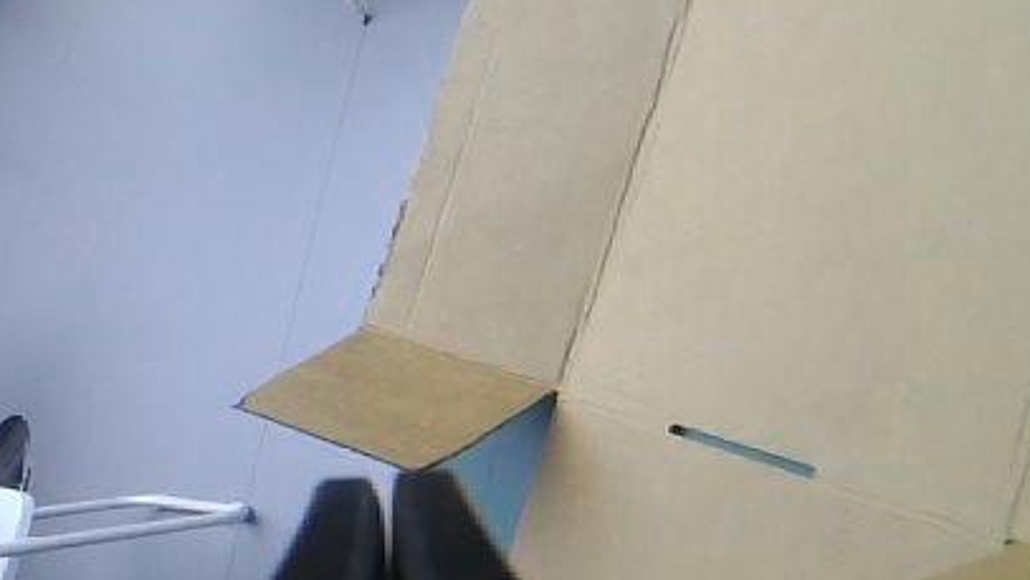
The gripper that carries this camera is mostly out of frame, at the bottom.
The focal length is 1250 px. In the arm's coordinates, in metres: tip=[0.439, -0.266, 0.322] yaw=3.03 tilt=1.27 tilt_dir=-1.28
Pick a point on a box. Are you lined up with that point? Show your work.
Box: at (836, 74)
Going straight down, the gripper lands: below the image
Gap right in the image ≈ -0.040 m
Gap up in the image ≈ 0.259 m
Image right, in the arm's axes = (cos(yaw), sin(yaw)) = (cos(3.03), sin(3.03)) = (-0.994, 0.111)
Image up, in the arm's axes = (-sin(yaw), cos(yaw)) = (-0.111, -0.994)
Move = gap right × image right + gap up × image up = -0.040 × (-0.994, 0.111) + 0.259 × (-0.111, -0.994) = (0.011, -0.262) m
Target = tip + move = (0.439, -0.266) + (0.011, -0.262) = (0.450, -0.528) m
Distance to move = √(0.011² + (-0.262)²) = 0.262 m
Lined up (within 0.02 m)? 0.262 ≥ 0.02, so no
